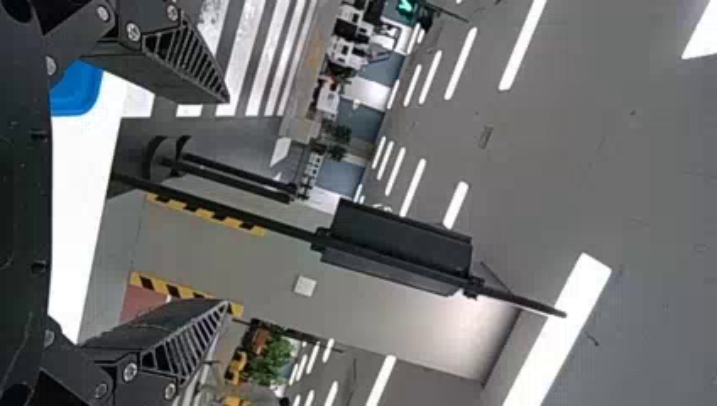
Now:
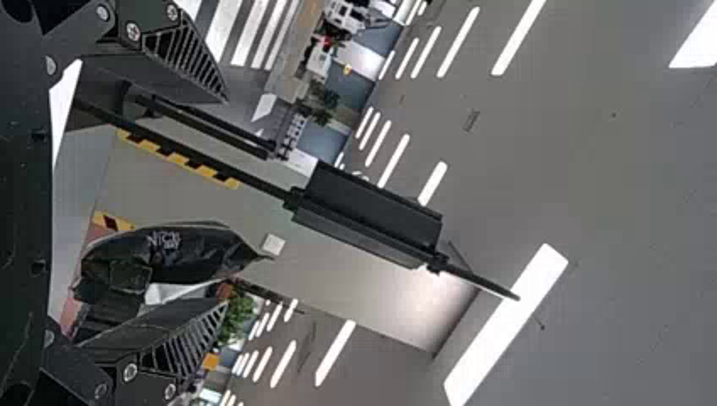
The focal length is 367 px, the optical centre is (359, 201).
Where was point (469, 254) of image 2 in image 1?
[504, 274]
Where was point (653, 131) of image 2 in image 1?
[678, 124]
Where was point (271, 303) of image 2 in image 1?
[308, 344]
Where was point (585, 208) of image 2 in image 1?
[620, 212]
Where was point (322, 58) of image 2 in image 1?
[330, 97]
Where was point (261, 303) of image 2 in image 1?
[298, 346]
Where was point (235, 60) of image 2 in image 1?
[249, 111]
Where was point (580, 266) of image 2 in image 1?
[626, 274]
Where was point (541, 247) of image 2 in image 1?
[580, 258]
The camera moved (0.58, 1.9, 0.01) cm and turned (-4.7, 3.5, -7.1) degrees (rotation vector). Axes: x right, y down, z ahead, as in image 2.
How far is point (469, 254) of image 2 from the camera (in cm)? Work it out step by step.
Match in image 1: (504, 274)
Lens distortion: small
Without the rotation = (504, 274) rotated by (4.7, -3.5, 7.1) degrees = (469, 257)
Disparity in y = 257 − 254 = 3 px, too small to triangulate
Depth by eye ≈ 300.0 cm
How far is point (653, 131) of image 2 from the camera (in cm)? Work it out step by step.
Match in image 1: (678, 124)
Lens distortion: small
Without the rotation = (678, 124) rotated by (4.7, -3.5, 7.1) degrees = (654, 134)
Disparity in y = 134 − 131 = 3 px, too small to triangulate
Depth by eye ≈ 190.3 cm
